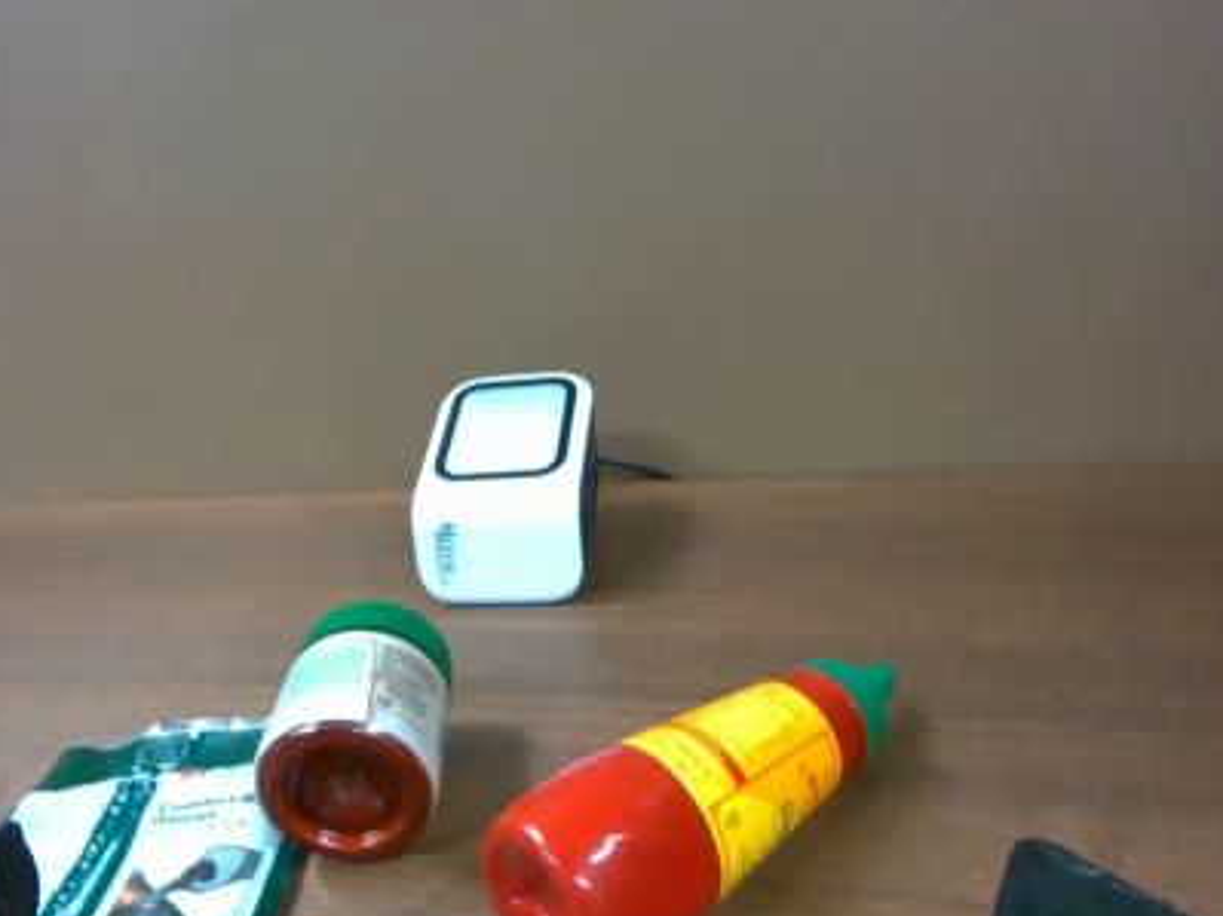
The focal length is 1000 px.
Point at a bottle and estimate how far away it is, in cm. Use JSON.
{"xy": [623, 847], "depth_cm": 27.6}
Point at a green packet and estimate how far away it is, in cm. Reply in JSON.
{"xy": [167, 862], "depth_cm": 35.7}
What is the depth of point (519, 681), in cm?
45.6
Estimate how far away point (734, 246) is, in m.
0.559
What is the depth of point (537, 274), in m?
0.596
